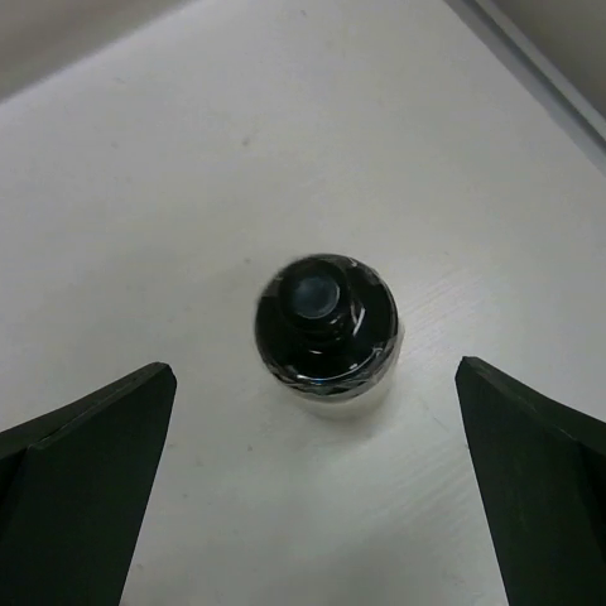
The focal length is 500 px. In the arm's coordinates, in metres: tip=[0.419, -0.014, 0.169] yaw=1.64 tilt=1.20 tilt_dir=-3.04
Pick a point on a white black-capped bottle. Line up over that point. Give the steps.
White black-capped bottle: pixel (326, 316)
Spot straight below the gripper: (327, 393)
Gap right in the image ≈ 0.003 m
Gap up in the image ≈ 0.021 m
Image right, in the arm's axes = (cos(yaw), sin(yaw)) = (cos(1.64), sin(1.64)) = (-0.069, 0.998)
Image up, in the arm's axes = (-sin(yaw), cos(yaw)) = (-0.998, -0.069)
Move = gap right × image right + gap up × image up = 0.003 × (-0.069, 0.998) + 0.021 × (-0.998, -0.069) = (-0.021, 0.002) m
Target = tip + move = (0.419, -0.014) + (-0.021, 0.002) = (0.398, -0.012) m
Length of the move = √((-0.021)² + 0.002²) = 0.021 m
Lined up before moving (within 0.02 m)? 0.021 ≥ 0.02, so no
